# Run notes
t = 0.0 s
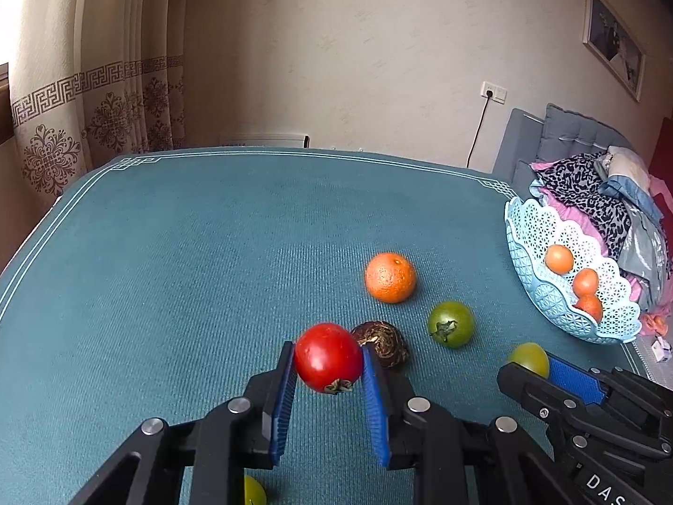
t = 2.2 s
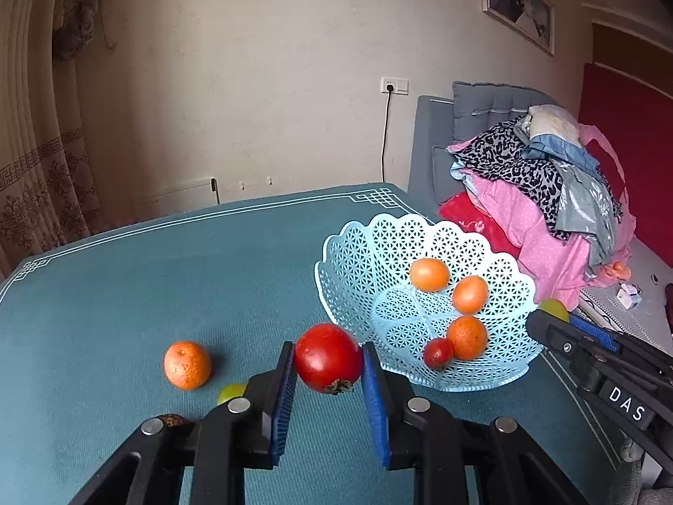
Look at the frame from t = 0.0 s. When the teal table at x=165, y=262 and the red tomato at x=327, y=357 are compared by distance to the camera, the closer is the red tomato.
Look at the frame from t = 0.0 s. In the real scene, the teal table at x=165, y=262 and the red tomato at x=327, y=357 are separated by 0.19 metres, point to point.
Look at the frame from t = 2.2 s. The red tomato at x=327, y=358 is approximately 0.03 metres in width.
